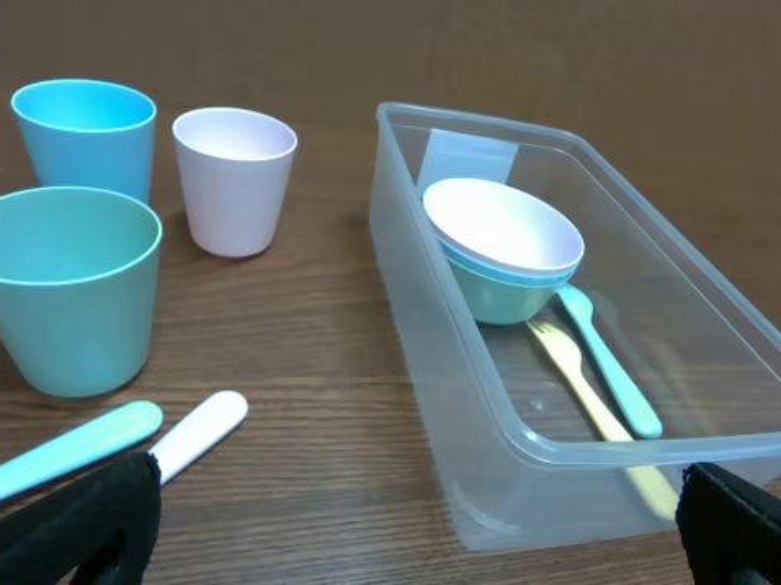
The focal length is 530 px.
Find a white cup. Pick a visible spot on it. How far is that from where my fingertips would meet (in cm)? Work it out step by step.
Where the fingertips would meet: at (418, 480), depth ≈ 9.5 cm
White cup: at (234, 142), depth ≈ 37.1 cm
Forward = object depth - fingertip depth = 37.1 - 9.5 = 27.6 cm
Right of the fingertips ≈ -13.2 cm
Down from the fingertips ≈ -13.9 cm
Total distance = √(forward² + right² + down²) = √(27.6² + (-13.2)² + (-13.9)²) = 33.6 cm
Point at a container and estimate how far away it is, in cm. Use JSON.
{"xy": [540, 492], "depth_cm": 20.5}
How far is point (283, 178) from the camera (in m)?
0.346
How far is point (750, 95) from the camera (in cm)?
71.9
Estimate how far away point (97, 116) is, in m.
0.351
